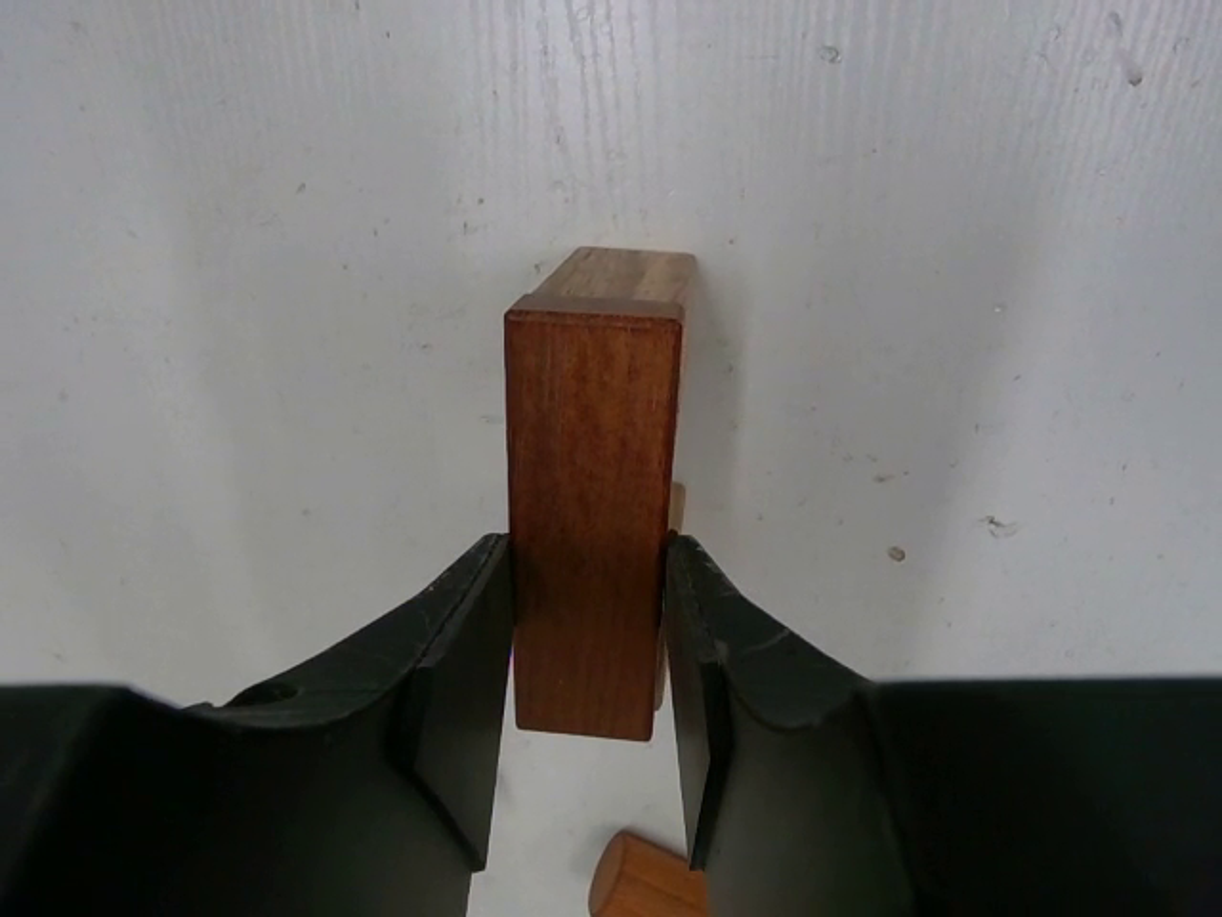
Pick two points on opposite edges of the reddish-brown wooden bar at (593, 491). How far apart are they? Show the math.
Physical size ≈ 2.8 cm
Opposite edges: (509, 484), (669, 498)
Apparent size = sqrt((669 - 509)^2 + (498 - 484)^2) = 161 px
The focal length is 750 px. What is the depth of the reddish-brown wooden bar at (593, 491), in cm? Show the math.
Depth = focal length * physical size / apparent size = 750 * 2.8 / 161 = 13.0 cm
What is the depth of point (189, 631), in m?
0.259
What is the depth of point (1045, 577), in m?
0.209
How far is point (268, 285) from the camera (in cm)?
20.0
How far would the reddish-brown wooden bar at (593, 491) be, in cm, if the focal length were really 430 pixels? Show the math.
Depth = focal length * physical size / apparent size = 430 * 2.8 / 161 = 7.5 cm
